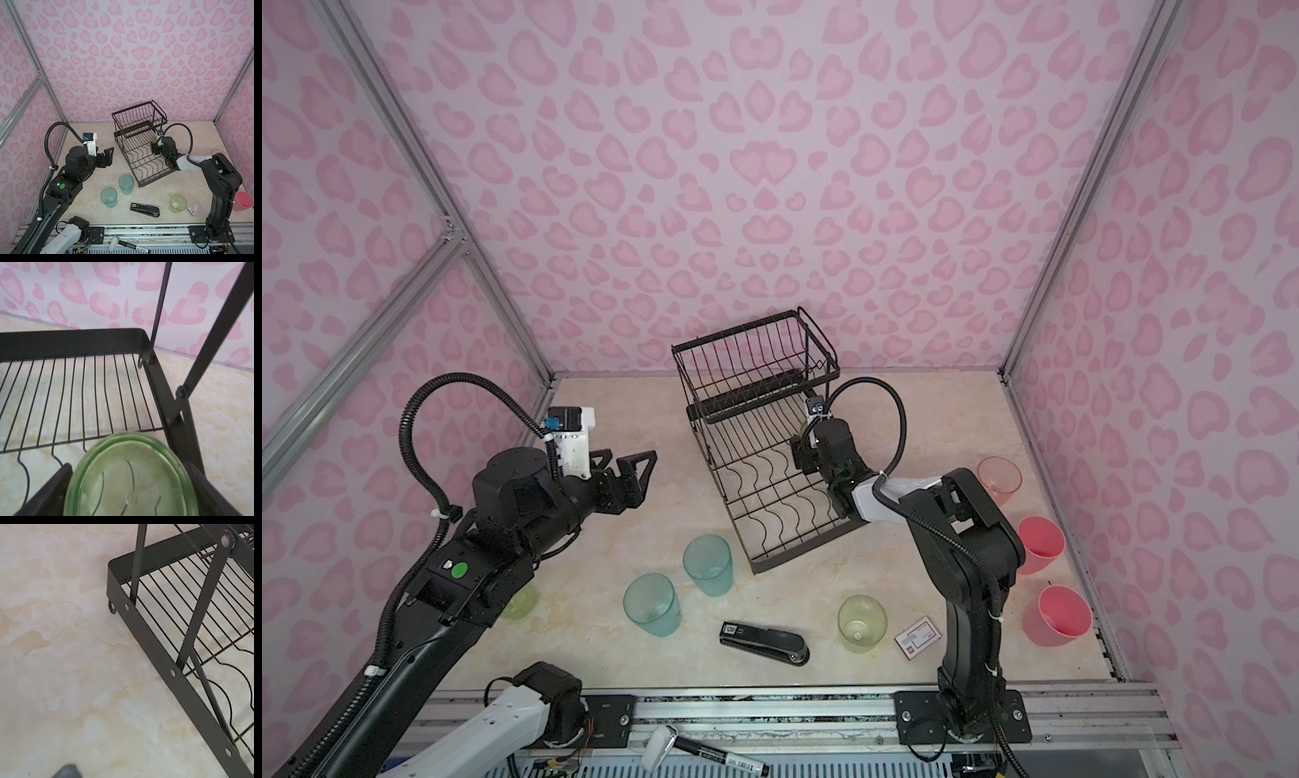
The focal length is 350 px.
I need to know: is point 58,589 over 100cm from the camera? Answer: Nope.
What's the straight distance from point 73,623 over to point 215,533, in centimeters? Leave out the unit. Answer: 27.6
What's the camera's distance to point 129,719, in centimeters? Leave out the unit. Answer: 42.7
Give the depth of point 180,753 relative to the camera. [centimeters] Leave out the unit. Answer: 41.0
Depth to point 224,773, please. [centimeters] Leave out the unit. Answer: 39.9
Determine whether point 215,533 or point 73,623 is closer to the camera. Answer: point 215,533
